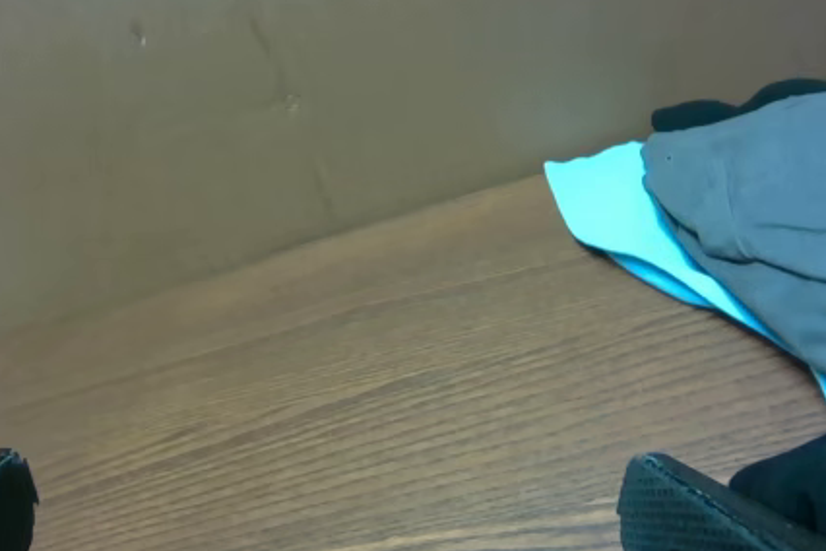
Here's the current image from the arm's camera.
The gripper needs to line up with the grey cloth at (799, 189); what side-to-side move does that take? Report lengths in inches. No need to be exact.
10 inches right
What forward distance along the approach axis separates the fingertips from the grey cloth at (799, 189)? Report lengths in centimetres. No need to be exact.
25 centimetres
